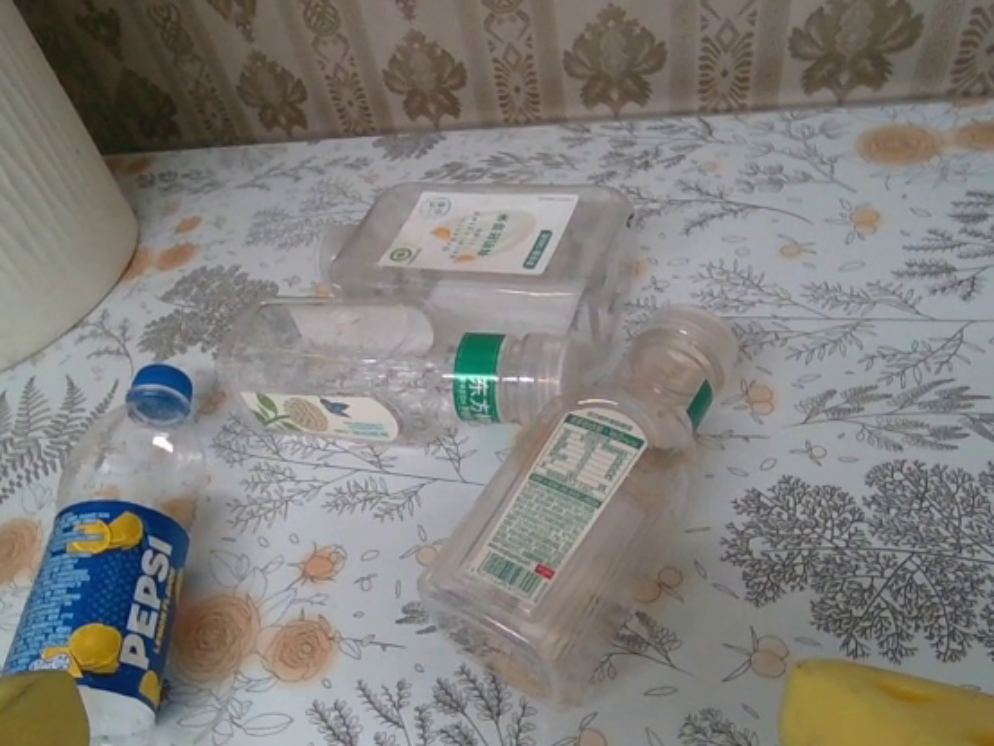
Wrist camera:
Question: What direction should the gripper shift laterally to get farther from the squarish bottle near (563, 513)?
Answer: left

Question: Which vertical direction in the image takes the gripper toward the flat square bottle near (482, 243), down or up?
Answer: up

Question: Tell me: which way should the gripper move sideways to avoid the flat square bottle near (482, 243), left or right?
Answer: left

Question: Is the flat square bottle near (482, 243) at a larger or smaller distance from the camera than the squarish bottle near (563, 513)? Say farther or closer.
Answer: farther

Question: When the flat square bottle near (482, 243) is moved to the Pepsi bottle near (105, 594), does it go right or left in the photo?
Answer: left

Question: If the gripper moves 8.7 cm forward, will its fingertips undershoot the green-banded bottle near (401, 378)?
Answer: yes

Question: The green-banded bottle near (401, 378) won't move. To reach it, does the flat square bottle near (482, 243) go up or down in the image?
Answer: down

